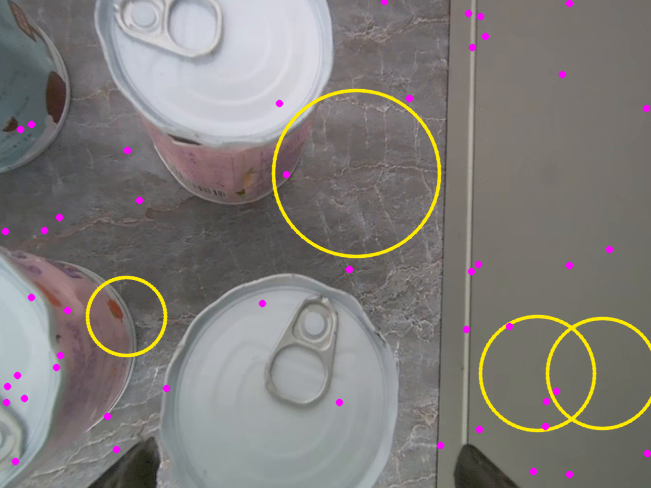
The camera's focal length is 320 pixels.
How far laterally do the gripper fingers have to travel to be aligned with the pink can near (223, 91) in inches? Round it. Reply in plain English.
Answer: Something like 1 inch to the left.
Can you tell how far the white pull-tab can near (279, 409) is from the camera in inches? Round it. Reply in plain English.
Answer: Its depth is about 4 inches.
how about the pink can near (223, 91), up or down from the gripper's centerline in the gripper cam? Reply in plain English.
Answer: Shift up, then it points at the pink can near (223, 91).
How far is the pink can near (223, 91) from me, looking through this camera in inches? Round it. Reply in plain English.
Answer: 4 inches.
